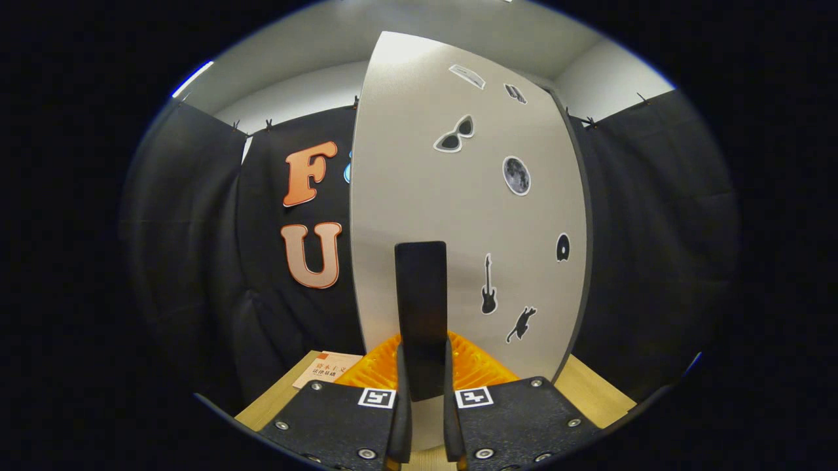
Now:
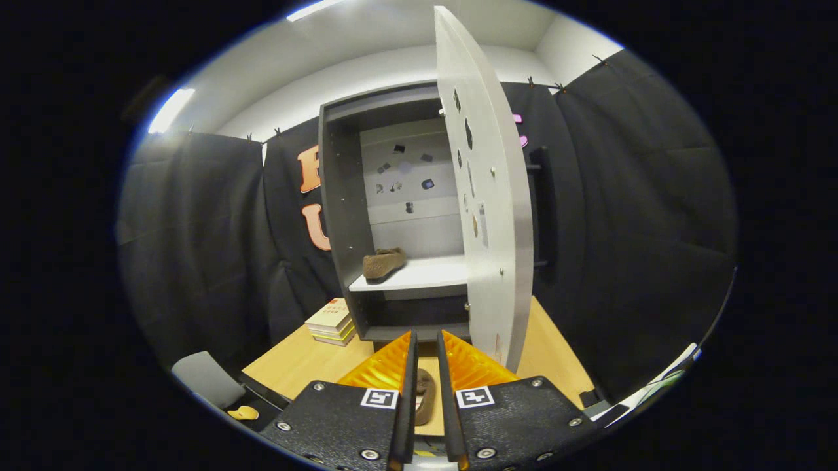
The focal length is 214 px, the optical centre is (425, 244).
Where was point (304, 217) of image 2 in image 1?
[283, 239]
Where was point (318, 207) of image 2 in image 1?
[304, 228]
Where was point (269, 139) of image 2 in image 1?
[256, 132]
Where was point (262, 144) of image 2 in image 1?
[247, 136]
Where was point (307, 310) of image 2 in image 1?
[284, 357]
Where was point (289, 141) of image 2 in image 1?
[280, 138]
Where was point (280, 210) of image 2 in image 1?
[253, 224]
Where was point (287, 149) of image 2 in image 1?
[276, 147]
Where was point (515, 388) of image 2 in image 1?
on the gripper
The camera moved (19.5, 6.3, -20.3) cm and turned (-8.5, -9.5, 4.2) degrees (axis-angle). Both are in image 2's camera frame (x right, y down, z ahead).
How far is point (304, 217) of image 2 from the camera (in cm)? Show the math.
Same point in image 1: (283, 239)
Lens distortion: too large to triangulate
Depth ≈ 100.3 cm
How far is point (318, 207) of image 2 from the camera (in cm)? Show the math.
Same point in image 1: (304, 228)
Lens distortion: too large to triangulate
Depth ≈ 97.4 cm
